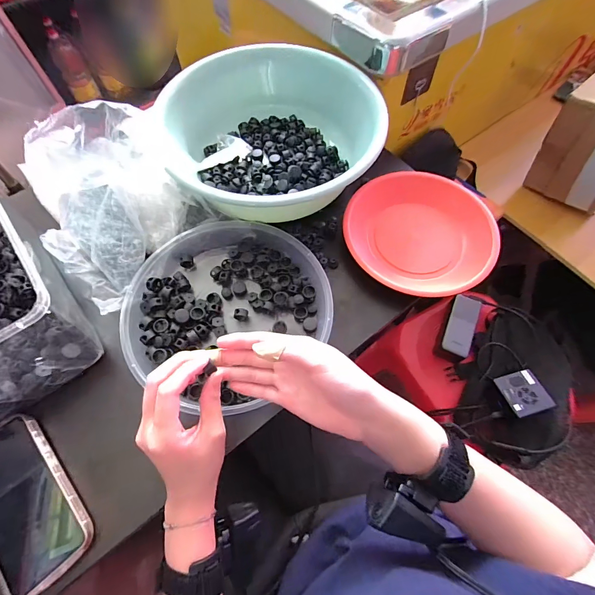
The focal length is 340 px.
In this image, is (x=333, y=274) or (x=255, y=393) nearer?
(x=255, y=393)

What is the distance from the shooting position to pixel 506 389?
60.9cm

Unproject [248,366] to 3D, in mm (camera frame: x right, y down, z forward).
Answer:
(-46, 65, 318)

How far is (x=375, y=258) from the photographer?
0.460 m

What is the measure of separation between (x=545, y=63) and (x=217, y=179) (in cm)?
95.3

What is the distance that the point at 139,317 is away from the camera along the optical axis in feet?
1.305

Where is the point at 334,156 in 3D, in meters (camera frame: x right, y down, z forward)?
(0.057, -0.216, 0.520)

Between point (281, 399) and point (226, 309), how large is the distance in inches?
6.22

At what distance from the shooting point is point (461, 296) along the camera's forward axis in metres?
0.703

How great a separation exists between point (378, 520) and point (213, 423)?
0.158 metres

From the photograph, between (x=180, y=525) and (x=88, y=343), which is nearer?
(x=180, y=525)

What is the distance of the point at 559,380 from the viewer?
2.147ft

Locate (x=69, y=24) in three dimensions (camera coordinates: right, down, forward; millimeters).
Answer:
(-1041, -1249, 1549)

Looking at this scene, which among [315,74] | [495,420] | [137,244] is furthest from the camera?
[495,420]

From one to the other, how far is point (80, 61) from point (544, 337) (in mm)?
2136

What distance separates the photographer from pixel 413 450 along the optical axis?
26.9 cm

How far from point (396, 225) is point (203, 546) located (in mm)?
425

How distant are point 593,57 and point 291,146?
1.113 metres

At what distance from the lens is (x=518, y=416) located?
58.8 centimetres

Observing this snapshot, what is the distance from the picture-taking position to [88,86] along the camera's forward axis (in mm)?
1554

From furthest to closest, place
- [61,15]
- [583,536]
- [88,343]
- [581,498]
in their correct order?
1. [61,15]
2. [581,498]
3. [88,343]
4. [583,536]

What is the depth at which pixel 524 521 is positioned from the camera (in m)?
0.285

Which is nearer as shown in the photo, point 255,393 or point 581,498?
point 255,393
